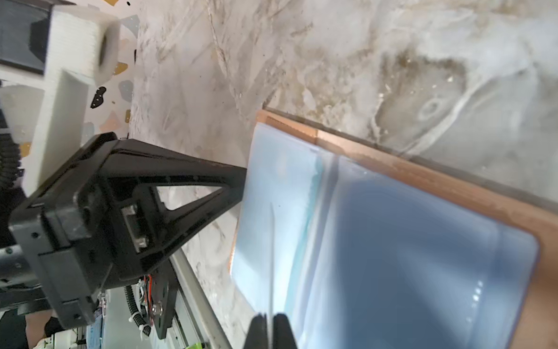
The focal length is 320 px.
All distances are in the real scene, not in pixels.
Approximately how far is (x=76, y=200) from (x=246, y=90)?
4.63 inches

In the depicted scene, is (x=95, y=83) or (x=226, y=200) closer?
(x=95, y=83)

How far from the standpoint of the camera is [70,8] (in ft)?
0.448

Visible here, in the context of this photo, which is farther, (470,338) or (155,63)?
(155,63)

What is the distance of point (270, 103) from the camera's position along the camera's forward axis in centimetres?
18.8

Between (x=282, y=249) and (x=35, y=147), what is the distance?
12.6 cm

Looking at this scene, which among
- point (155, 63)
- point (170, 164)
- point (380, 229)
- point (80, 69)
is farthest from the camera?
point (155, 63)

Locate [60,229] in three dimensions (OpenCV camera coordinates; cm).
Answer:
(-9.5, 2.2, 13.8)

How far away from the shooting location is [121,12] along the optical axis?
0.551 m

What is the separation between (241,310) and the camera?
8.52 inches

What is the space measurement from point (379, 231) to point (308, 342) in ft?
0.209

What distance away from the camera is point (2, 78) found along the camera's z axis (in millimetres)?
134

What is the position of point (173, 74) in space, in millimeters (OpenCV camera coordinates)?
(-119, -106, 349)

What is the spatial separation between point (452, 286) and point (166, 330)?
312 mm

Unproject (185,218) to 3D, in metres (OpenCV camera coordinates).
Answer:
(-0.057, 0.025, 0.195)

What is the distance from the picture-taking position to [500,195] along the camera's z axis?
3.57 inches

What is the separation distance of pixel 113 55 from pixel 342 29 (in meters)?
0.120

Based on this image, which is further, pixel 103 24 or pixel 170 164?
pixel 170 164

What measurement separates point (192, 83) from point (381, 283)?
0.247 m

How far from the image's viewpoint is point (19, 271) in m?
0.164

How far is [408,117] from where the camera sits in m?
0.115

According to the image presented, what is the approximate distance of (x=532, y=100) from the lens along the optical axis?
0.280 ft

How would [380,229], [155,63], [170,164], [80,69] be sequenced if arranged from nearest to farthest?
[380,229] → [80,69] → [170,164] → [155,63]
